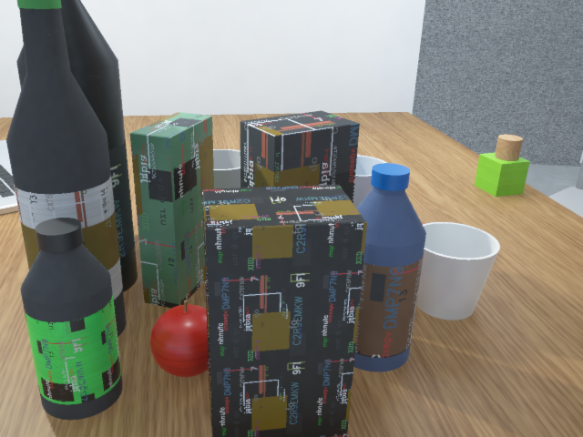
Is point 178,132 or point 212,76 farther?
point 212,76

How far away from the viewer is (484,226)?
30.65 inches

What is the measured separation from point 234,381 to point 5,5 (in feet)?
3.594

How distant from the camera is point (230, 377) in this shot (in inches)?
14.74

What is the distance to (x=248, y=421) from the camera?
392mm

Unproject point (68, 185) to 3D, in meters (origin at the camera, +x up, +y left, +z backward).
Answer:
(0.026, 0.174, -0.438)

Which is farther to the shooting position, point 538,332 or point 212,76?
point 212,76

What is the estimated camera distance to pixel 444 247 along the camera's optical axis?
60.2cm

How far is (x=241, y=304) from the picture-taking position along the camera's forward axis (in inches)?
13.90

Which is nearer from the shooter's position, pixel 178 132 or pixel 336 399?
pixel 336 399

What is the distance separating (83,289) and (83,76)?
202mm

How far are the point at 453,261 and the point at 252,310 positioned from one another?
0.799 ft

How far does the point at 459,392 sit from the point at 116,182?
1.203 ft

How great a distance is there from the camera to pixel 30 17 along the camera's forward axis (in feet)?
1.335

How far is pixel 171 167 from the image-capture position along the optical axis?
0.504 meters

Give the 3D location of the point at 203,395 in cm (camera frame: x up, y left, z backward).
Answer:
(-14.2, 7.1, -45.2)

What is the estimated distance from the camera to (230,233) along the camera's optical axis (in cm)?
33.2
